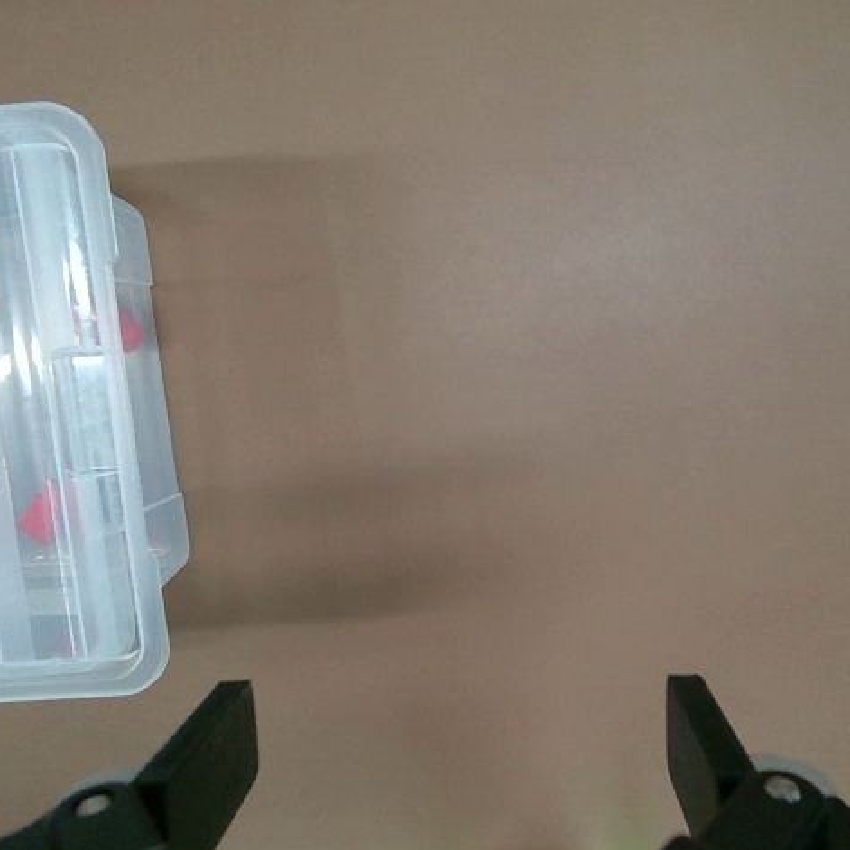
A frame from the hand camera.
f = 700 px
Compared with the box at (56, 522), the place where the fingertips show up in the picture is lower.
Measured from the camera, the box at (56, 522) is 48.6 cm away.
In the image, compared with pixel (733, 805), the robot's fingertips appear higher.
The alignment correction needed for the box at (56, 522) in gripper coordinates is 30.3 cm left and 3.8 cm down.
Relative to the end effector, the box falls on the left.
